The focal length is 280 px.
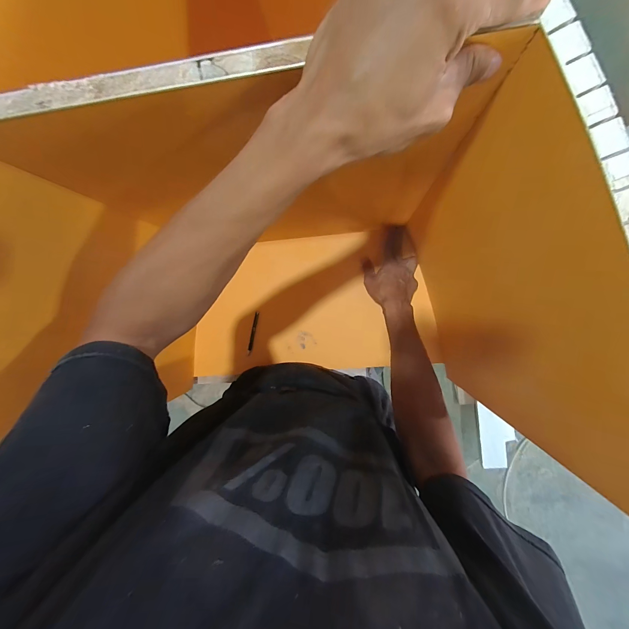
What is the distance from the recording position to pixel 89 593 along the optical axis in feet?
0.494

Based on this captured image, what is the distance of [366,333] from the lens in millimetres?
603

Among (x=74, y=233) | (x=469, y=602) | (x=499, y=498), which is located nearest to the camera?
(x=469, y=602)

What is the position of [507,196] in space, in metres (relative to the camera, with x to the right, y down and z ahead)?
(0.175, -0.107, 0.254)

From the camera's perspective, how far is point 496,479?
1323mm

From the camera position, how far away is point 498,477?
1.324 meters

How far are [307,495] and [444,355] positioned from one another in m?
0.422

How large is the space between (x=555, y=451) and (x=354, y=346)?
0.368 meters

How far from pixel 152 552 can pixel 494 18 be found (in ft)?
1.158

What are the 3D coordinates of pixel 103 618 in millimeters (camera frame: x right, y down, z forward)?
(-109, 157, 145)

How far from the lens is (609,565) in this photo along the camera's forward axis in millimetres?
1286

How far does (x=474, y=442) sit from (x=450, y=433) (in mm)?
1198

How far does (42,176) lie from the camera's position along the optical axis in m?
0.288

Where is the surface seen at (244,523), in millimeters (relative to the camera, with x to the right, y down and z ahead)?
(-50, 151, 203)

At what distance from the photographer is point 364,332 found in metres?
0.605

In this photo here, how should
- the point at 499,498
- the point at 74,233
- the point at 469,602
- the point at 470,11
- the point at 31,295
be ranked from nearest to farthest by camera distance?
the point at 470,11 < the point at 469,602 < the point at 31,295 < the point at 74,233 < the point at 499,498

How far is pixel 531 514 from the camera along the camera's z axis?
1.312 metres

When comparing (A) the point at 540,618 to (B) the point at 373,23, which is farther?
(A) the point at 540,618

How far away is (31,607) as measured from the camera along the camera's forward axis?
14.0cm

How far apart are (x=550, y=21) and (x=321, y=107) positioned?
0.471 feet

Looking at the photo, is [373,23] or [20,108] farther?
[20,108]

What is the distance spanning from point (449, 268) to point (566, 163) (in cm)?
27.5
